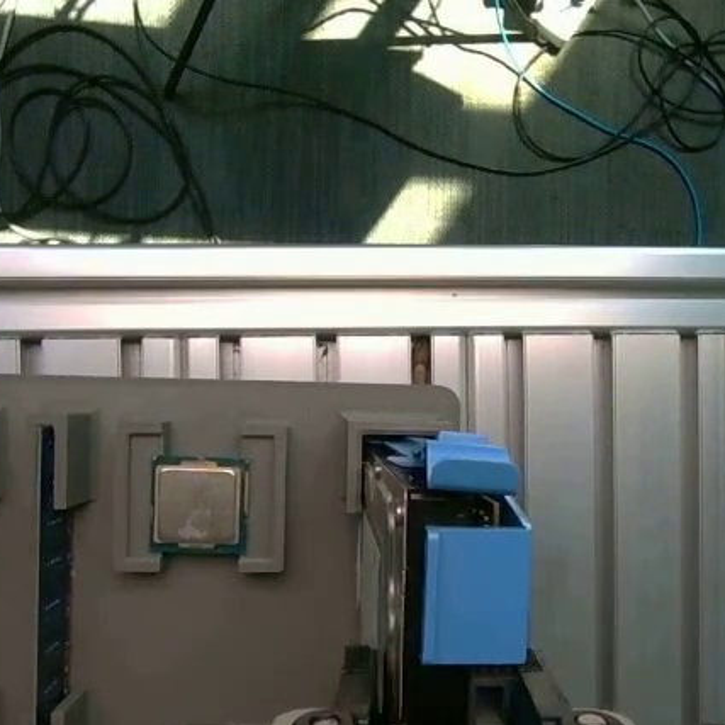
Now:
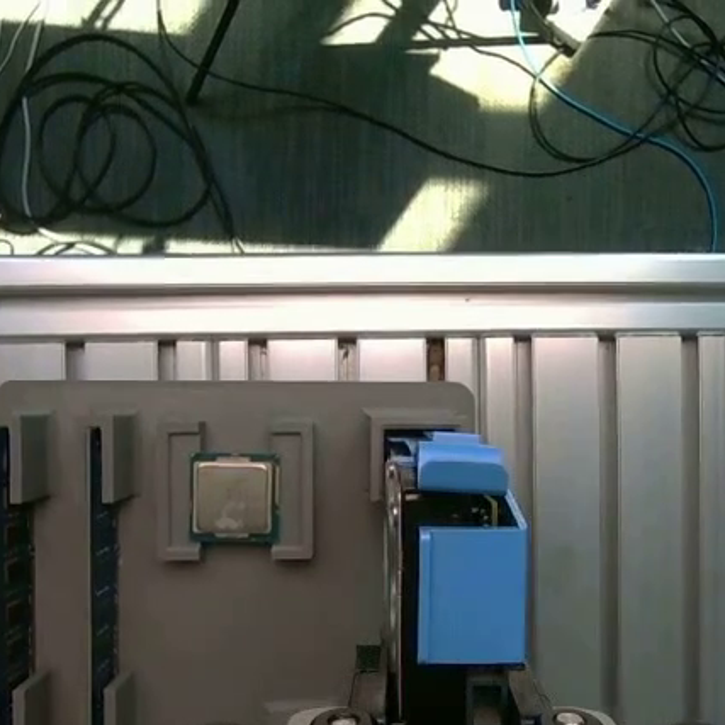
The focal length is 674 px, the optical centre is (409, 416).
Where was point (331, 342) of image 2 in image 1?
[310, 339]
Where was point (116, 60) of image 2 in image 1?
[90, 52]
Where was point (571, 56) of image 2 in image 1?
[555, 55]
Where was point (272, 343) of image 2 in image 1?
[246, 341]
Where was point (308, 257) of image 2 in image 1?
[282, 246]
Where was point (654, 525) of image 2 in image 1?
[650, 533]
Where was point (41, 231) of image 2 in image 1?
[12, 228]
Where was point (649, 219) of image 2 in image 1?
[634, 220]
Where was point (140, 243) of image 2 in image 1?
[115, 241]
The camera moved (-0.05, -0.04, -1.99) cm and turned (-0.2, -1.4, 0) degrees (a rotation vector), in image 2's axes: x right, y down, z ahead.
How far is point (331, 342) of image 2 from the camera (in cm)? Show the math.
Same point in image 1: (310, 339)
Lens distortion: small
With the camera's turn undone = (310, 339) rotated by (0.2, 1.4, 0) degrees = (327, 337)
Parallax in y = 337 - 342 = -5 px, too small to triangulate
Estimated depth: about 30.3 cm
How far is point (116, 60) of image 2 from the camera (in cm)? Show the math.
Same point in image 1: (90, 52)
Lens distortion: small
With the camera's turn undone = (90, 52) rotated by (0.2, 1.4, 0) degrees = (109, 53)
Parallax in x = 109 - 116 = -7 px, too small to triangulate
Estimated depth: about 111.0 cm
